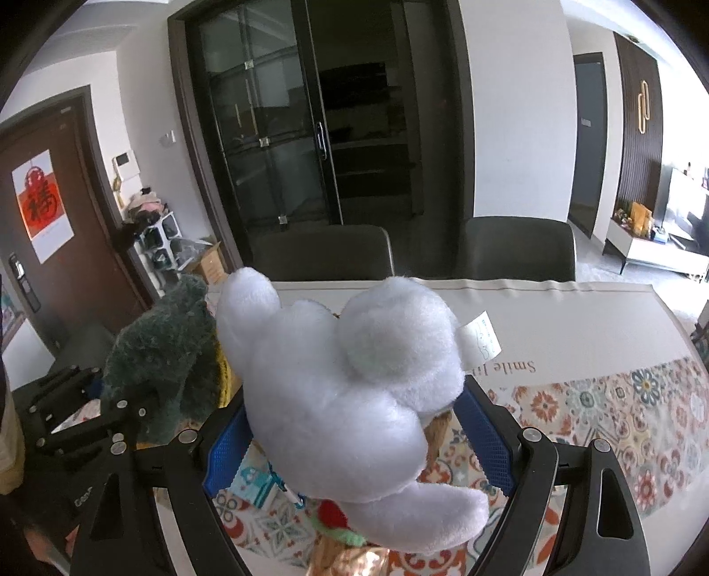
Q: Estimate how far from the lens the spot at x=373, y=527 is. A rough figure will do. Tell me briefly.
A: The depth is 76 millimetres.
Q: Hey, which is nearer the camera, the spot at x=551, y=227 or the spot at x=422, y=313? Tell me briefly.
A: The spot at x=422, y=313, it seems.
Q: Which one's nearer, the spot at x=398, y=89 or the spot at x=369, y=525? Tell me briefly.
A: Pretty sure it's the spot at x=369, y=525.
Q: Find the distance between the spot at x=132, y=213 and the camera. A rough figure will do. Tell me briefly.
A: I'd say 1263 millimetres.
Q: Where along the depth axis is the spot at x=175, y=130, counting from the camera? A rough figure will do. Tell me briefly.
A: I'd say 1121 millimetres.
Q: How far is the spot at x=369, y=525 away from the spot at x=398, y=89? A rough figure will do. Tell me briefly.
A: I get 1635 millimetres.
